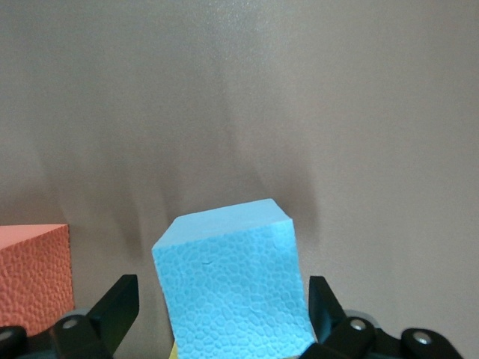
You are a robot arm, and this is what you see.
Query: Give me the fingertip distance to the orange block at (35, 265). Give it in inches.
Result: 3.9 inches.
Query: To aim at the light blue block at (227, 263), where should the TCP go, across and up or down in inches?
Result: Right 0.2 inches, then up 1.4 inches.
